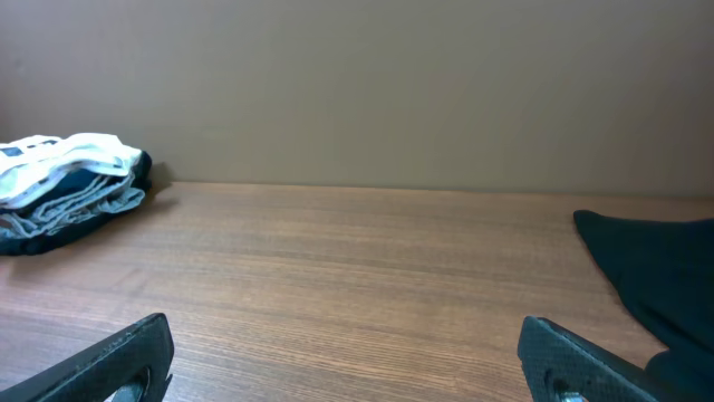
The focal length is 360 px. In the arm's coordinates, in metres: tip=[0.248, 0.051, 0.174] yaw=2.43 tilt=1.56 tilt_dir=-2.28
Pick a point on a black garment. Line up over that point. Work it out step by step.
Black garment: pixel (658, 274)
Where the gripper would land: below the image
Error right in the image ~ 0.306 m
Error up in the image ~ 0.239 m
Image right, in the arm's axes = (cos(yaw), sin(yaw)) = (cos(2.43), sin(2.43)) = (-0.757, 0.653)
Image up, in the arm's axes = (-sin(yaw), cos(yaw)) = (-0.653, -0.757)
Move = error right * image right + error up * image up = 0.306 * (-0.757, 0.653) + 0.239 * (-0.653, -0.757) = (-0.388, 0.019) m
Target = tip + move = (0.248, 0.051) + (-0.388, 0.019) = (-0.140, 0.070) m
Length of the move = sqrt((-0.388)**2 + 0.019**2) = 0.388 m
Lined up to begin with (within 0.02 m)? 0.388 >= 0.02, so no
